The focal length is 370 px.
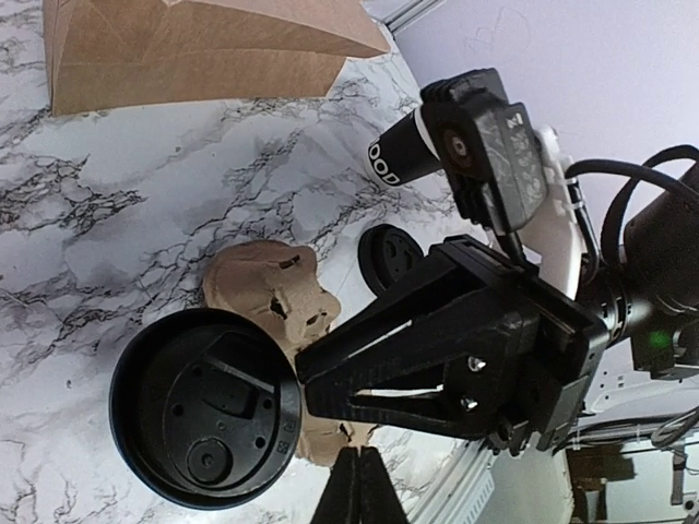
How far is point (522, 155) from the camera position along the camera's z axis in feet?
0.339

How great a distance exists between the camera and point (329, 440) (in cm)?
26.9

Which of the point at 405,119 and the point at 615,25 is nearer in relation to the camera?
the point at 405,119

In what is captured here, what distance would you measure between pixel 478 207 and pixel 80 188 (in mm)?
256

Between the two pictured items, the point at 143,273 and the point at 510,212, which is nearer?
the point at 510,212

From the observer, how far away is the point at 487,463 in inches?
18.61

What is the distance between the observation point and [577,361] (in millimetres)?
110

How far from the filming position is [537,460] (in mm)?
608

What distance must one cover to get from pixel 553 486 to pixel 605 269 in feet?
2.474

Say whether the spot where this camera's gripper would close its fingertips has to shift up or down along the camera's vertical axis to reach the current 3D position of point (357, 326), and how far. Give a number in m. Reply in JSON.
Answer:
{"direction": "up", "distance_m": 0.031}

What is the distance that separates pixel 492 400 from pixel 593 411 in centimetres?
42.9

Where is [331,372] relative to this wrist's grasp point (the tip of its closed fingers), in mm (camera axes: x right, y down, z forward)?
(-10, -16, 37)

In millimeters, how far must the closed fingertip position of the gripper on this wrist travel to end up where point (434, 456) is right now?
357

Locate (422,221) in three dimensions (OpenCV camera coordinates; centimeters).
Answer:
(9.1, -6.7, 50.5)

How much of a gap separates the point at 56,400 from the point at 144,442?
0.398 feet

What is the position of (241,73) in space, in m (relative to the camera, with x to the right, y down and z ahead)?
(-0.106, -0.182, 0.299)

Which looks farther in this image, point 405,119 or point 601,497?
point 601,497

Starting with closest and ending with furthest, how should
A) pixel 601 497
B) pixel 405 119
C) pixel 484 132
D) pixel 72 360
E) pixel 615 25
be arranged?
pixel 484 132 < pixel 72 360 < pixel 405 119 < pixel 615 25 < pixel 601 497

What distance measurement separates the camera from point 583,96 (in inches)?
20.98

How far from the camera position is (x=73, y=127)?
20.9 cm

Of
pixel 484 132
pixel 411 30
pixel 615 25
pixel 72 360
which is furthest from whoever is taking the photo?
pixel 411 30

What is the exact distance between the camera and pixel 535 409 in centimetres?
12.6

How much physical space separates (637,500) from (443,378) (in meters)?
3.469

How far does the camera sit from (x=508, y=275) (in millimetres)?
143

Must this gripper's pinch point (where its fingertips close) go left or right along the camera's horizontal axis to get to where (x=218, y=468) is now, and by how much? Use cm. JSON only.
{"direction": "left", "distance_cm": 5.5}

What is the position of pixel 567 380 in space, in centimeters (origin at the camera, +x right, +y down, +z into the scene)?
(7.5, 3.9, 11.2)

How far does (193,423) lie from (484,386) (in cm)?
11.2
